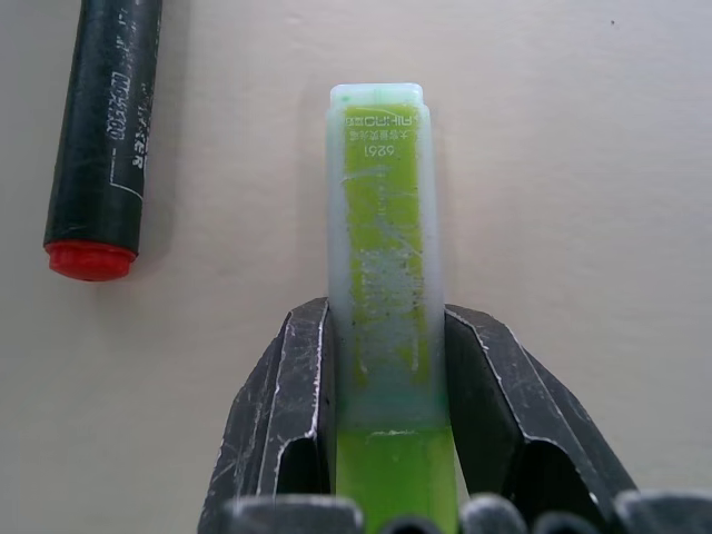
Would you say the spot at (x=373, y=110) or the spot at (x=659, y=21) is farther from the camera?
spot at (x=659, y=21)
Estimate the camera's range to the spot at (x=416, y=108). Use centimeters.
10
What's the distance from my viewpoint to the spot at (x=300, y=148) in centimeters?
11
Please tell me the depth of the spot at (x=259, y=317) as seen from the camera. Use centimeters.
11
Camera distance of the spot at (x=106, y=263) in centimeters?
10
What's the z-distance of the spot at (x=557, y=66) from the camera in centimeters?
12
